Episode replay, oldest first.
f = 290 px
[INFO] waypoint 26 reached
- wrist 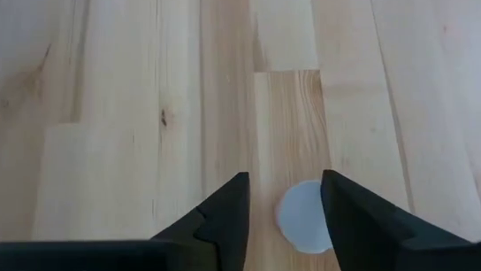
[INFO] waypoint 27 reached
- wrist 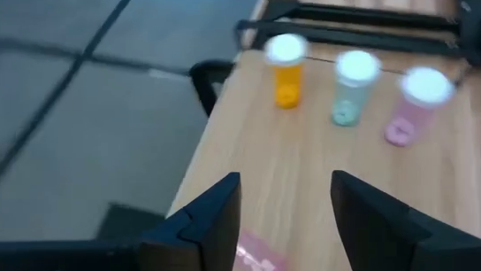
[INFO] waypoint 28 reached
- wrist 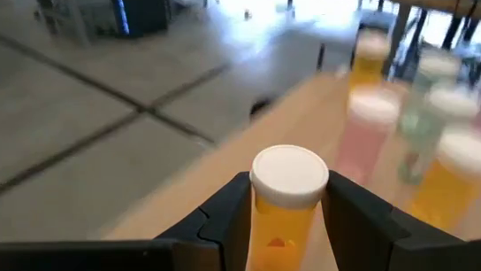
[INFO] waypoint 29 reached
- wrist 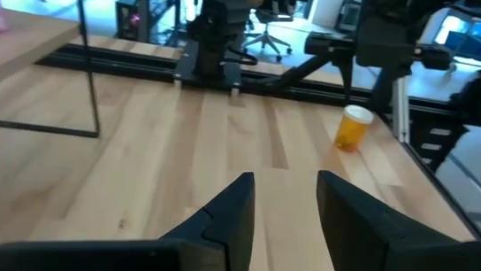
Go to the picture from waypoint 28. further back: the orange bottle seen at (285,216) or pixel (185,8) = pixel (185,8)
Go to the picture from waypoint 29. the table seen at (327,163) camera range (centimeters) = 42.4
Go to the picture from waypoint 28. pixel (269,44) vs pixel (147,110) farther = pixel (269,44)
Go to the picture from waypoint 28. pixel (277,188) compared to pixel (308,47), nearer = pixel (277,188)
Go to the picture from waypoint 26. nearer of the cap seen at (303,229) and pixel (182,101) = cap seen at (303,229)
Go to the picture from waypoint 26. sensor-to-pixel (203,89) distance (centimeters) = 18.6
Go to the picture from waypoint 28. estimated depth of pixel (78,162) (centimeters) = 160.1
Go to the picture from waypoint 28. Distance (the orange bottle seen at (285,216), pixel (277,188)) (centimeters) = 1.2
